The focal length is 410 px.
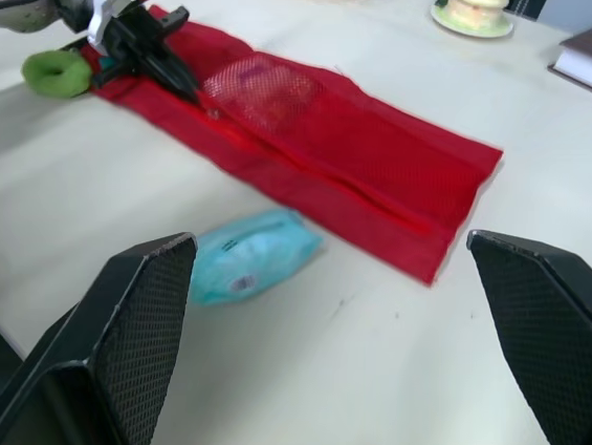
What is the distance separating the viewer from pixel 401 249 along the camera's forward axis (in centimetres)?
31.7

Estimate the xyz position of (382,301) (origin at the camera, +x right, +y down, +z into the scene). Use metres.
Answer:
(0.063, 0.057, 0.292)

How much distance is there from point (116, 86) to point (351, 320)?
34.0 cm

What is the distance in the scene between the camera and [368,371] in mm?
257

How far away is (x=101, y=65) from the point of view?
41.7cm

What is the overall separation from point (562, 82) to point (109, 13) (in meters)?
0.567

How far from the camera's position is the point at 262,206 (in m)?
0.344

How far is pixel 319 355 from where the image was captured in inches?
10.26

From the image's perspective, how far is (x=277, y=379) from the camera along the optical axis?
0.247 m

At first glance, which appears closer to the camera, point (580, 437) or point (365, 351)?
point (580, 437)

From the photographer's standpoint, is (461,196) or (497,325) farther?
(461,196)

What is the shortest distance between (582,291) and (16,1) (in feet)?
1.491

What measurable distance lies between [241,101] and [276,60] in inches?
3.48

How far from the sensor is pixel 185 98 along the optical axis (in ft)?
1.356

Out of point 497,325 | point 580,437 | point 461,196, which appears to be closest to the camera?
point 580,437

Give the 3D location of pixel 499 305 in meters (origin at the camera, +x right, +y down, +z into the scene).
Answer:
(0.045, 0.018, 0.090)

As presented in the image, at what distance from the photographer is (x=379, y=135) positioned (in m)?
0.406

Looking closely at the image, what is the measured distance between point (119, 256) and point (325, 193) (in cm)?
27.8

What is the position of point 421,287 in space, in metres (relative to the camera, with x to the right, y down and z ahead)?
(0.094, 0.048, 0.305)

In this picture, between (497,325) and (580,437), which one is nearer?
(580,437)

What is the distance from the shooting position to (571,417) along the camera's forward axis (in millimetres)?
67

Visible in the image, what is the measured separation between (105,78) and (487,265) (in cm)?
42.6

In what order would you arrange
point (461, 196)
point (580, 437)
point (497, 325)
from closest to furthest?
1. point (580, 437)
2. point (497, 325)
3. point (461, 196)
